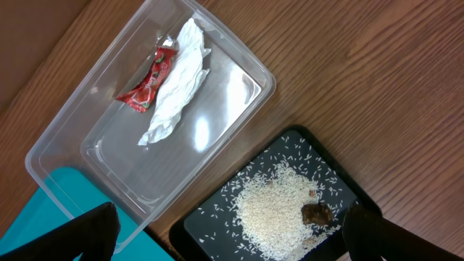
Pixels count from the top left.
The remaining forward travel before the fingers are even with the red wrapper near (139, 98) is 0.287 m.
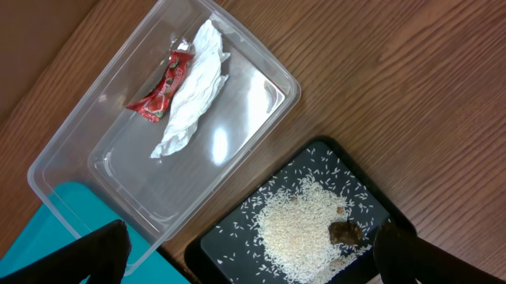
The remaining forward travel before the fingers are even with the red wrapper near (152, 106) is 0.287 m.
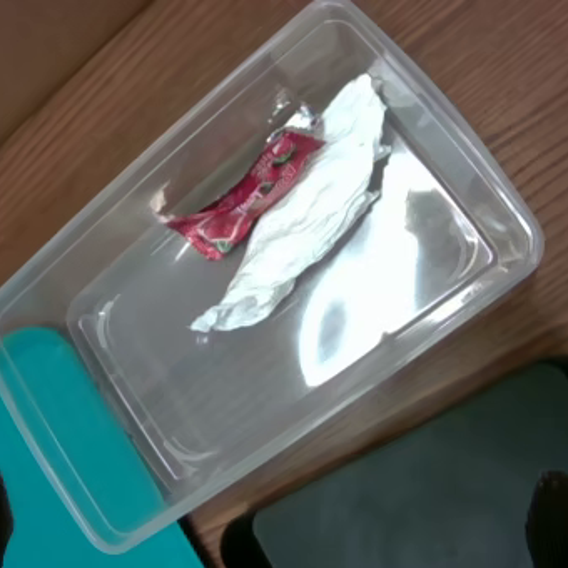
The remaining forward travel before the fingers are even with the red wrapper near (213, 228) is 0.302 m.
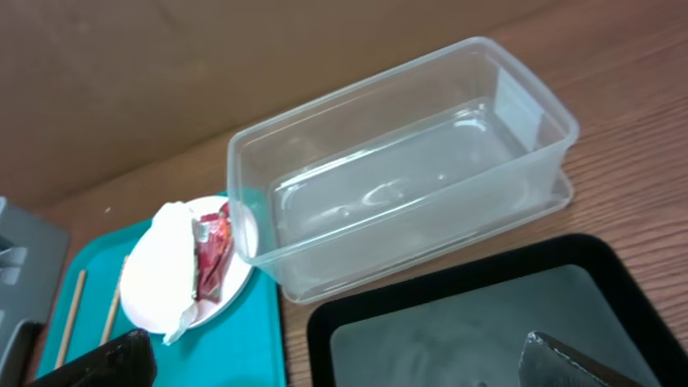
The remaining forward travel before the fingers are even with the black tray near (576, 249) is 0.224 m.
